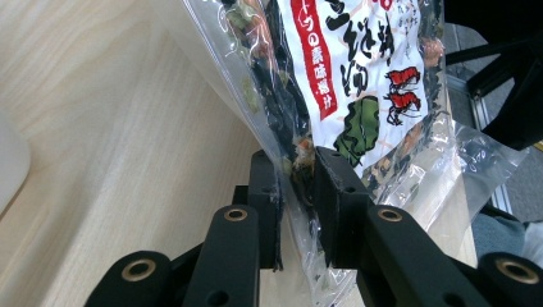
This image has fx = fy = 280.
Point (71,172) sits 130 mm from the camera.
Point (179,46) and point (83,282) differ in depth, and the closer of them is point (83,282).
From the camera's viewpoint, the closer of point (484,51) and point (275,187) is point (275,187).
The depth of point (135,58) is 168 mm.
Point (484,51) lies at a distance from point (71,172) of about 1390 mm.
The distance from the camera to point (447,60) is 1179 mm.
